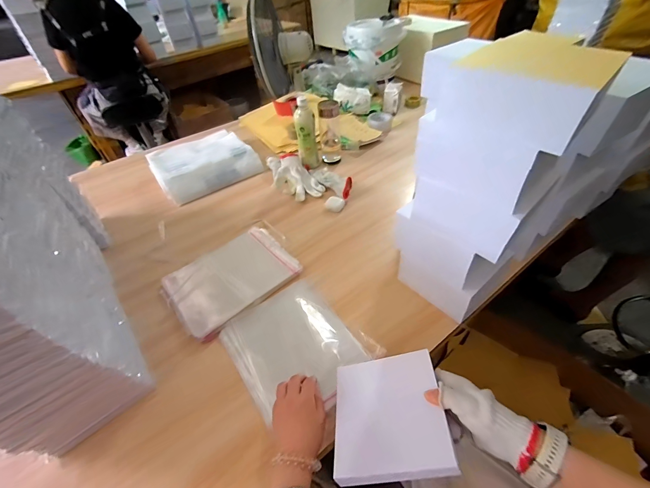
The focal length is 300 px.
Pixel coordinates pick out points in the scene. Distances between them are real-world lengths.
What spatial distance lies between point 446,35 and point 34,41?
230.0cm

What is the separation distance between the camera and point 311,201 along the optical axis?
2.789ft

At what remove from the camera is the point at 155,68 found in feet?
6.568

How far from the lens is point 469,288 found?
0.499 m

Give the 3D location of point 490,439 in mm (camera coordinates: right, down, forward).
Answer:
(195, 230, 349)

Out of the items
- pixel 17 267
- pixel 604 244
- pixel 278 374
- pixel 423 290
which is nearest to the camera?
pixel 17 267

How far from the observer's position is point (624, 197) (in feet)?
2.946

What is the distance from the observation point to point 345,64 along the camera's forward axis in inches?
52.30

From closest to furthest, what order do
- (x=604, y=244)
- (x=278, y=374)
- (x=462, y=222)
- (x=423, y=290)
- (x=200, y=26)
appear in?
(x=462, y=222) → (x=278, y=374) → (x=423, y=290) → (x=604, y=244) → (x=200, y=26)

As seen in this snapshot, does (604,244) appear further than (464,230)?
Yes

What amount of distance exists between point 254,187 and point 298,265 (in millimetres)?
379

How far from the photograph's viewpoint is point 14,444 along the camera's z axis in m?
0.394

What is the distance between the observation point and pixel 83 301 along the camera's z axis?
45.2 cm

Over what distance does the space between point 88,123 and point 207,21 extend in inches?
44.00

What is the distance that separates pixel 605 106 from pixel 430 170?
0.249 metres

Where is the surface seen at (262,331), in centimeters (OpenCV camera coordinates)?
(-11.8, 16.7, 56.3)

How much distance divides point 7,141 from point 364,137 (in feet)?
2.915

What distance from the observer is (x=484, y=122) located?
0.350 metres

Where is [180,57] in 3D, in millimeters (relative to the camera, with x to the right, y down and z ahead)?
(-1023, -1318, 2089)

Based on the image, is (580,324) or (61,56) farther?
(61,56)

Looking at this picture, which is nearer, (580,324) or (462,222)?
(462,222)

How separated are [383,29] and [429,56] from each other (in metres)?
0.792

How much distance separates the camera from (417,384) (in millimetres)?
407
